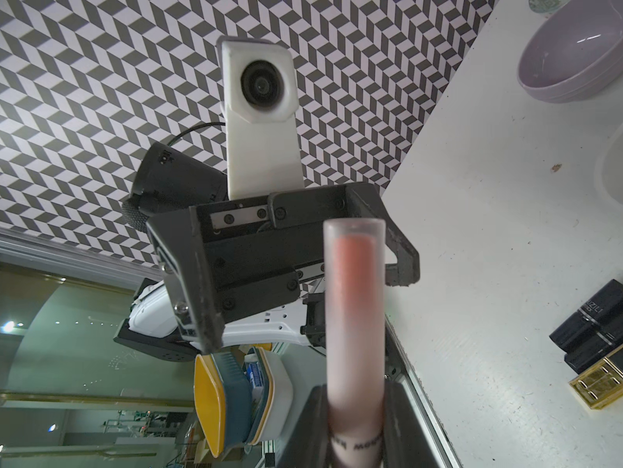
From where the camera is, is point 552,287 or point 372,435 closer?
point 372,435

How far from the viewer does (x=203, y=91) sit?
518mm

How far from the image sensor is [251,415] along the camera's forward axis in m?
0.575

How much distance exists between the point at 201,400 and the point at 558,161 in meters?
0.814

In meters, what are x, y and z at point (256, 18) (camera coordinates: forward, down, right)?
(0.478, -0.347, -0.092)

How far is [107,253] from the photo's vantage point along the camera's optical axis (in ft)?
2.101

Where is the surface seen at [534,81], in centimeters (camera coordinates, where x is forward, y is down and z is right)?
(30.8, -18.0, 28.3)

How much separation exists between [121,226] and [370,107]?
598 mm

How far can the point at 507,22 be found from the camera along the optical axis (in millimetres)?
439

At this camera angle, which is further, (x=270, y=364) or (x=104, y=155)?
(x=270, y=364)

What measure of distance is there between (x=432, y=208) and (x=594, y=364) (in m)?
0.288

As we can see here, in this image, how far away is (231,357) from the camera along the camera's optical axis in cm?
63.0

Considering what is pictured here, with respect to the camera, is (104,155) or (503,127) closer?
(503,127)

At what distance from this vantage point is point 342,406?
2.79 inches

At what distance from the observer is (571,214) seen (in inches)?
10.29

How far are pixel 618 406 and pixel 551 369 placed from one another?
0.050 meters

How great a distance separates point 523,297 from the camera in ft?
0.906

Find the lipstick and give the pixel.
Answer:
(353, 324)
